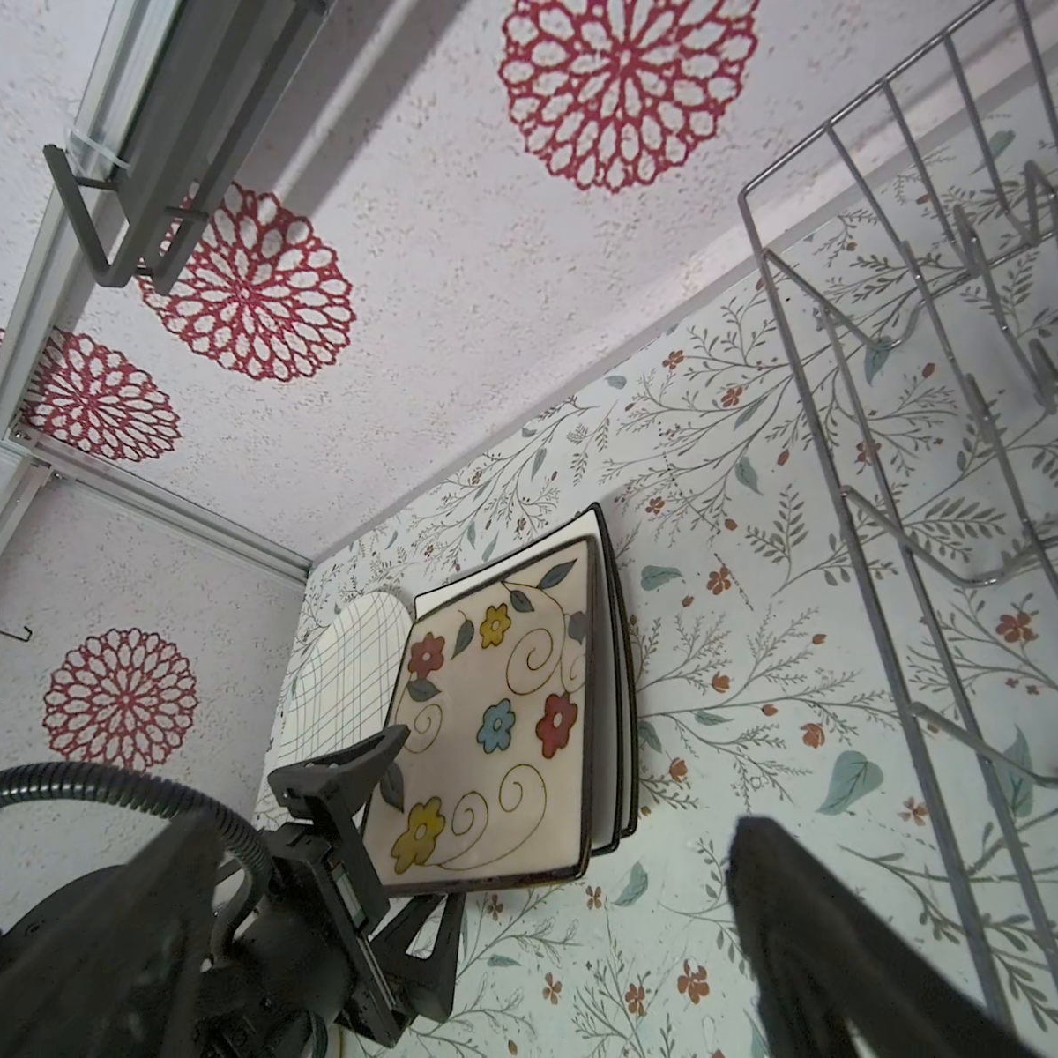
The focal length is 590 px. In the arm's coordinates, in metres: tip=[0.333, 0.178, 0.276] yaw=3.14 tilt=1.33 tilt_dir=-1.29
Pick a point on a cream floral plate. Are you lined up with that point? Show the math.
Cream floral plate: pixel (488, 733)
Going straight down, the gripper lands at: (987, 978)
Offset right in the image ≈ -0.223 m
Offset up in the image ≈ 0.149 m
Image right, in the arm's axes = (cos(yaw), sin(yaw)) = (cos(3.14), sin(3.14)) = (-1.000, 0.002)
Image up, in the arm's axes = (-sin(yaw), cos(yaw)) = (-0.002, -1.000)
Move = offset right × image right + offset up × image up = -0.223 × (-1.000, 0.002) + 0.149 × (-0.002, -1.000) = (0.223, -0.149) m
New position = tip + move = (0.333, 0.178) + (0.223, -0.149) = (0.556, 0.029) m
Distance to move = √(0.223² + (-0.149)²) = 0.268 m
Lined up (within 0.02 m)? 0.268 ≥ 0.02, so no
